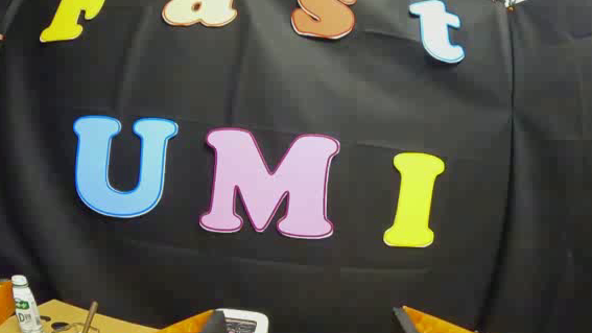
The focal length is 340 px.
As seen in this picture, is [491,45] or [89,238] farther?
[491,45]

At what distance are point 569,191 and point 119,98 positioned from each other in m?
1.447

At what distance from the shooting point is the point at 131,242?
890 mm

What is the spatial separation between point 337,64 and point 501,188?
2.388ft

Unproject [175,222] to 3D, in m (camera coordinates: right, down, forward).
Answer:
(-0.341, 0.181, 0.911)

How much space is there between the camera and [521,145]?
1029 mm

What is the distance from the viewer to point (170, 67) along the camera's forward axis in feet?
3.158

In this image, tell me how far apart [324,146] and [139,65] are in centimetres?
64.8

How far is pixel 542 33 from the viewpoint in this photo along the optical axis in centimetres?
99.3

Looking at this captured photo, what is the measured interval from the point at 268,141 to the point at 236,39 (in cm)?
39.5

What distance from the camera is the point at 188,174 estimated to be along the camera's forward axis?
0.930 meters

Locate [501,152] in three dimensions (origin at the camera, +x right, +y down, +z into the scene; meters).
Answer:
(0.716, -0.053, 1.029)

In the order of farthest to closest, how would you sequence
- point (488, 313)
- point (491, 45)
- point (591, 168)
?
point (491, 45) > point (488, 313) > point (591, 168)

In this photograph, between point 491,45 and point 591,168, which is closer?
point 591,168

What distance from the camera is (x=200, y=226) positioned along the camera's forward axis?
3.004 feet

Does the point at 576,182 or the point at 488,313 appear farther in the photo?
the point at 488,313

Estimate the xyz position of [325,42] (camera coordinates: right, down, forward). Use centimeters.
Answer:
(9.2, -45.3, 102.6)

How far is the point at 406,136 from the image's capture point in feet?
3.281

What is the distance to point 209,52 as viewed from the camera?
0.984 metres

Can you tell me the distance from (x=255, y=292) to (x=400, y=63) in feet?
3.048

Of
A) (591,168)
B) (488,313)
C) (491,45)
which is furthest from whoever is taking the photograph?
(491,45)

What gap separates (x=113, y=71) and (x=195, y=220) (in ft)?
1.937

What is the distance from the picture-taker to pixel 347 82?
1.010 meters
